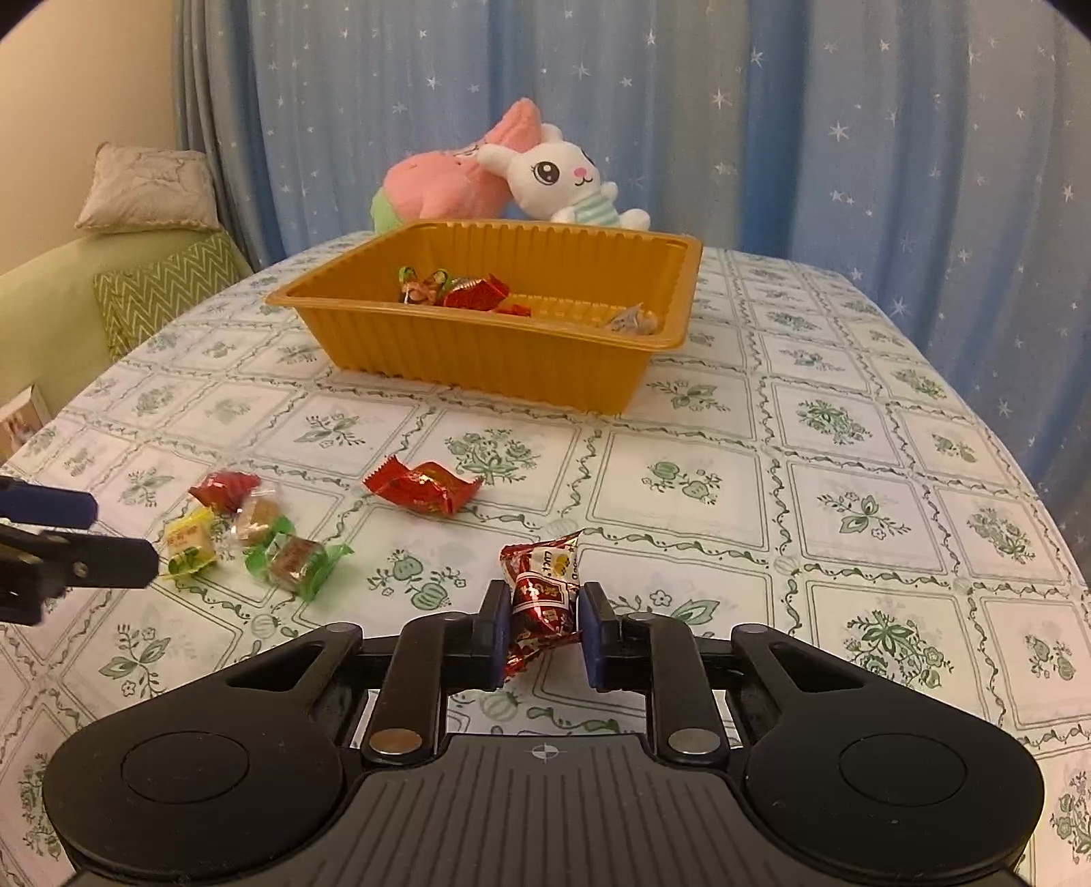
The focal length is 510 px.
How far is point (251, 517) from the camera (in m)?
0.207
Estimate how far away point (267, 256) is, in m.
1.208
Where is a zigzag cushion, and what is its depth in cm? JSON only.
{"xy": [142, 300], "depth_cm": 87.6}
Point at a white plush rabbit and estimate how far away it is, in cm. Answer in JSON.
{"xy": [554, 183], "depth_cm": 47.2}
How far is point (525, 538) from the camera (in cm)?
21.7
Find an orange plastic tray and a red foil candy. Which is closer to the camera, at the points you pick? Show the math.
Orange plastic tray: pixel (577, 275), depth: about 40.9 cm
Red foil candy: pixel (426, 488), depth: about 21.6 cm
Compare the depths: 21.6 < 40.9
Answer: red foil candy
